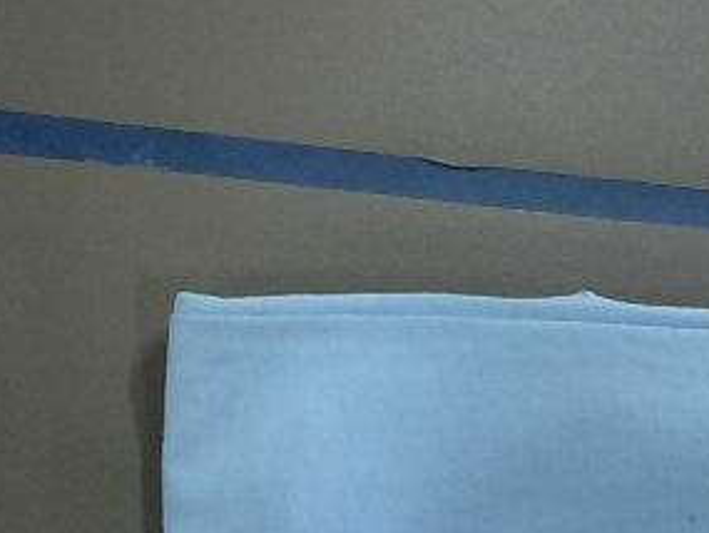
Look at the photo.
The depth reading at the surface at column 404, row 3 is 27.9 centimeters.
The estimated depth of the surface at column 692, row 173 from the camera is 28.3 centimeters.
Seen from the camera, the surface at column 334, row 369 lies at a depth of 24.0 centimeters.
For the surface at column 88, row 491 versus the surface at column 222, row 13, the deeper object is the surface at column 222, row 13.
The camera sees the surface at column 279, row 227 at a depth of 25.5 centimeters.
